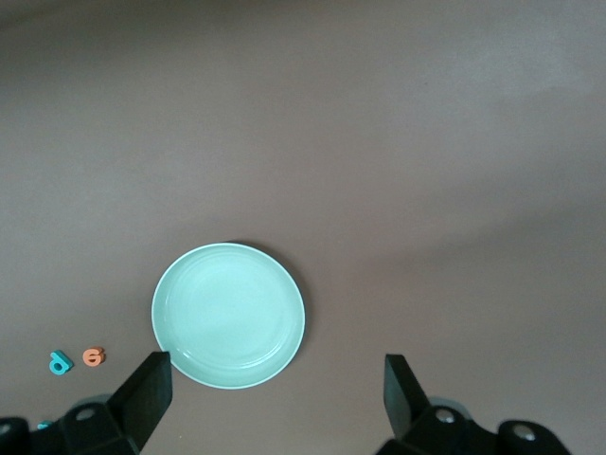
Say the depth of the green plate at (227, 315). (in cm) Answer in a sentence. -> The estimated depth of the green plate at (227, 315) from the camera is 49.5 cm.
What distance separates the spot at pixel (461, 201) from the camera (cm)? Answer in a sentence. -> The spot at pixel (461, 201) sits 47.2 cm from the camera.
I'd like the distance from the camera to the spot at pixel (464, 134). (in cm) Answer in a sentence. -> The distance from the camera to the spot at pixel (464, 134) is 46.0 cm.
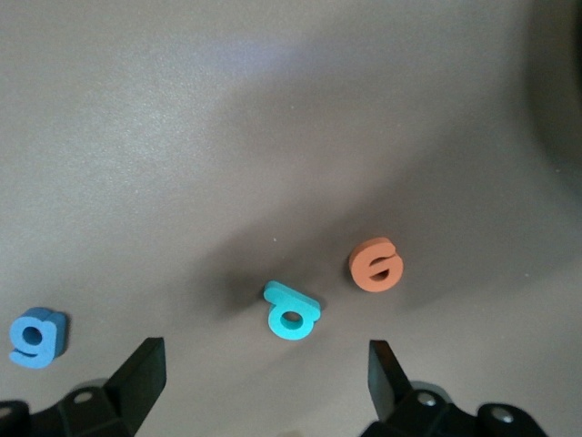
Say the depth of the blue g-like letter at (36, 337). (in cm) Answer in a sentence. -> The estimated depth of the blue g-like letter at (36, 337) from the camera is 18.8 cm.
What distance separates the spot at pixel (425, 263) from the camera (cm)? Answer in a sentence. -> The spot at pixel (425, 263) sits 18.1 cm from the camera.
I'd like the distance from the camera to the spot at pixel (124, 68). (in cm) Answer in a sentence. -> The distance from the camera to the spot at pixel (124, 68) is 15.2 cm.
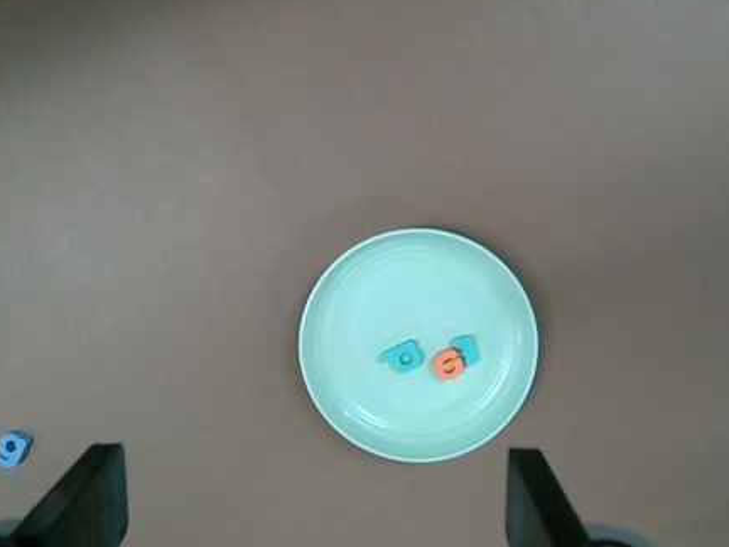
Say the depth of the spot at pixel (503, 279). (in cm) Answer in a sentence. -> The estimated depth of the spot at pixel (503, 279) from the camera is 54.8 cm.
What distance separates the green plate at (378, 409) from the camera (cm)? Answer in a sentence. -> The green plate at (378, 409) sits 58.1 cm from the camera.
I'd like the distance from the camera to the spot at pixel (230, 466). (in cm) Answer in a sentence. -> The distance from the camera to the spot at pixel (230, 466) is 60.2 cm.
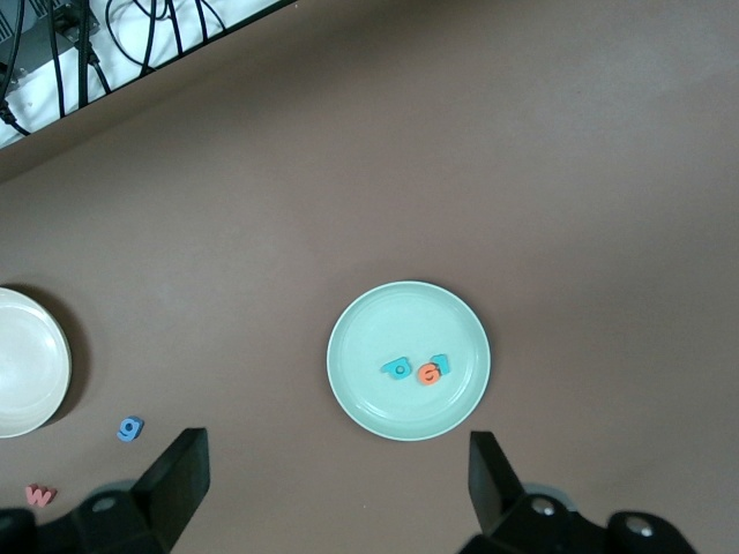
Say the depth of the spot at pixel (260, 272). (in cm) Answer in a sentence. -> The estimated depth of the spot at pixel (260, 272) from the camera is 57.2 cm.
What distance separates the cream plate at (29, 361) from the camera (cm)? Answer in a sentence. -> The cream plate at (29, 361) sits 59.0 cm from the camera.
I'd like the distance from the camera to the green plate at (410, 361). (in cm) Answer in a sentence. -> The distance from the camera to the green plate at (410, 361) is 56.6 cm.
